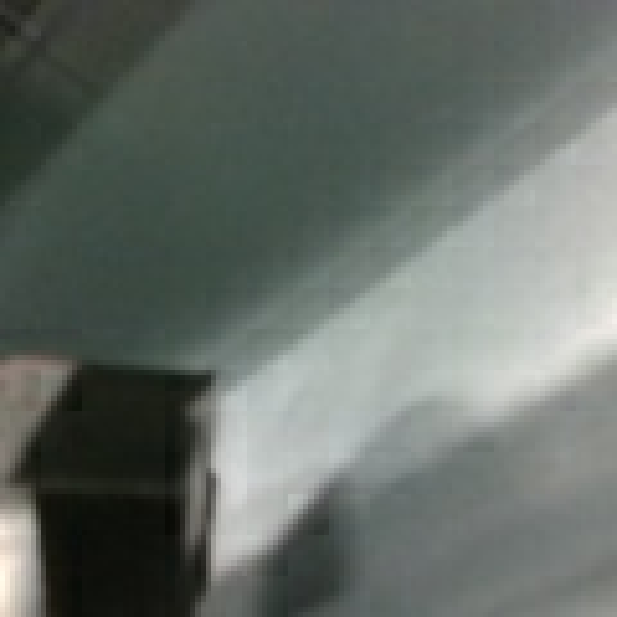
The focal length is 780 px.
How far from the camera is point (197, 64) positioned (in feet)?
0.47

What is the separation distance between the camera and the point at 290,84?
0.491 ft

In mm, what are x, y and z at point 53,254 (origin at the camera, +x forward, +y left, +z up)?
(165, 59, 16)

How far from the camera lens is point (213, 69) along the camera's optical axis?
0.14 meters

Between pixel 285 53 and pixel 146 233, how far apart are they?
0.158ft

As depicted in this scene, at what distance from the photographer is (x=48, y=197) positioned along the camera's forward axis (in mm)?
161

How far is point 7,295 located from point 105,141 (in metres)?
0.04

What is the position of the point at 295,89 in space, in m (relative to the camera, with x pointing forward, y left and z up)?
(0.151, 0.007, 0.047)

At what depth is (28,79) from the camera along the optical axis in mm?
189

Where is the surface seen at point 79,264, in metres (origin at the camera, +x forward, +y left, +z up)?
(0.167, 0.054, 0.015)

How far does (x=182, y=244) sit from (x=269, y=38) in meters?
0.05

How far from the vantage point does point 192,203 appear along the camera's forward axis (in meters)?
0.16

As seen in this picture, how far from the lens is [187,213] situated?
165 mm

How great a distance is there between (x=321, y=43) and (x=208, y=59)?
21 millimetres

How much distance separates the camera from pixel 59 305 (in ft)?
0.57

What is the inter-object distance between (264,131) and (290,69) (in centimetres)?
1.4

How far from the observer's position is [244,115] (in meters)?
0.15
